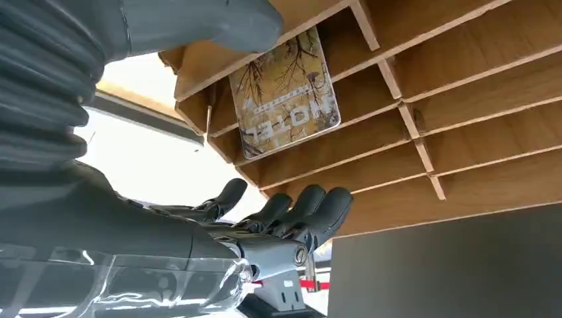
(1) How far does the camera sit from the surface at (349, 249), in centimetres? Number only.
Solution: 28.4
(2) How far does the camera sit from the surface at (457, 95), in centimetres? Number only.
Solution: 14.5
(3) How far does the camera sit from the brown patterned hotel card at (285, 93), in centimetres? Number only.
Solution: 13.5
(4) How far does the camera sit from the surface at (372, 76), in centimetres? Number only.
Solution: 14.5
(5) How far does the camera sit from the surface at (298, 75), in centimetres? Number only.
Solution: 13.2
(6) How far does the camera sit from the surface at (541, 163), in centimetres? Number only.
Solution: 15.5
